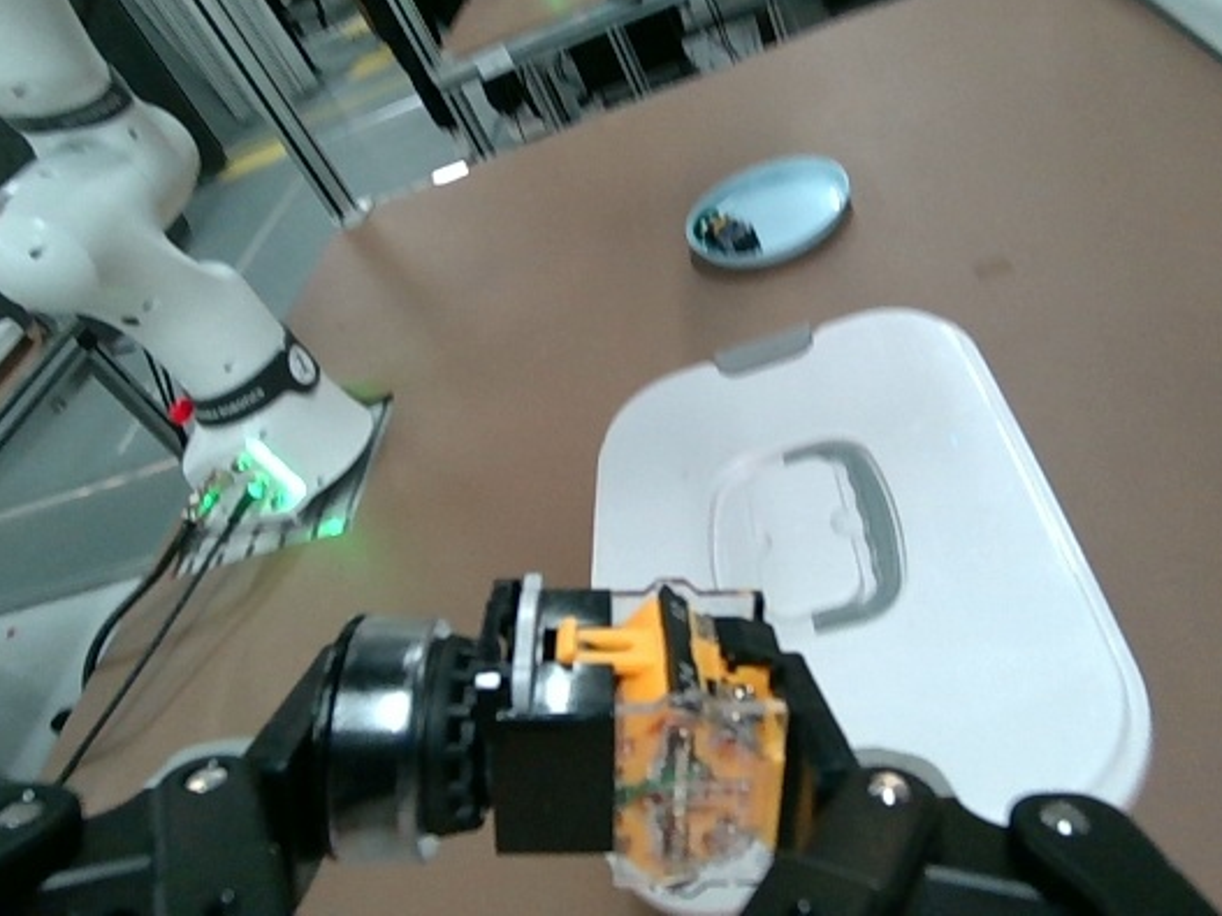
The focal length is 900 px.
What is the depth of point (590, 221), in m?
1.166
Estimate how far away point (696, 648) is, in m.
0.134
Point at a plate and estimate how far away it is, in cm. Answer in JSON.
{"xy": [768, 214], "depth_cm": 100.1}
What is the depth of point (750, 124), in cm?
120.7
